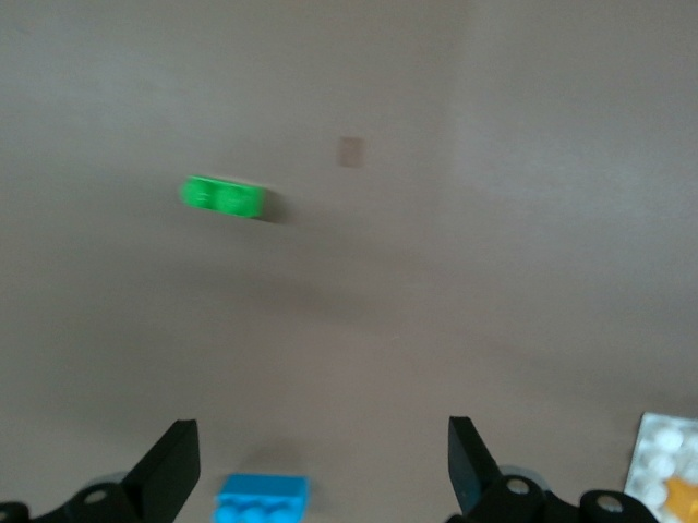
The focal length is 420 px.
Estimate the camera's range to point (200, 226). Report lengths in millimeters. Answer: 459
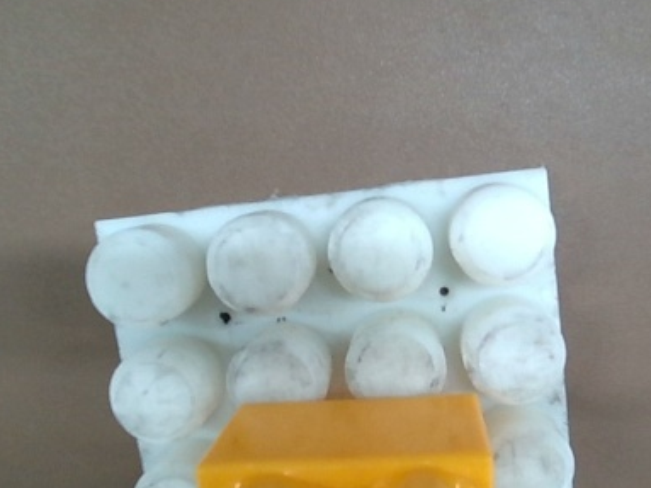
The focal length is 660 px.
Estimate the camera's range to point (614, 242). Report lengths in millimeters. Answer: 183
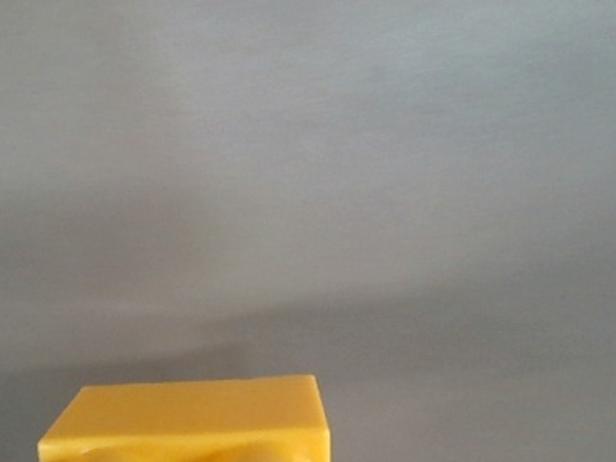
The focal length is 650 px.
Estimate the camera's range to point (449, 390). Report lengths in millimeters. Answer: 251
